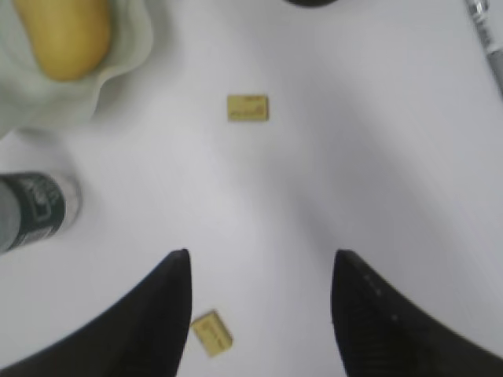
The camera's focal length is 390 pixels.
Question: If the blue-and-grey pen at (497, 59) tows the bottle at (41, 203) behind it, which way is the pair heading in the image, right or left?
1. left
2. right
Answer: 2

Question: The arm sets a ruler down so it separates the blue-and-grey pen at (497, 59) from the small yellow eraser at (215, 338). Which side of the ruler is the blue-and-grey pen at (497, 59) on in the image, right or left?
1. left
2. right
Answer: 2

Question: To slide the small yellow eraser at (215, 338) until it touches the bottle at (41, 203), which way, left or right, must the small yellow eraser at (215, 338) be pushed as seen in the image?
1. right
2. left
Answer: 2

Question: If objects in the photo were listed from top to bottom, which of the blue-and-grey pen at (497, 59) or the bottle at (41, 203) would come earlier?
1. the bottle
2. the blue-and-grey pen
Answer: 2

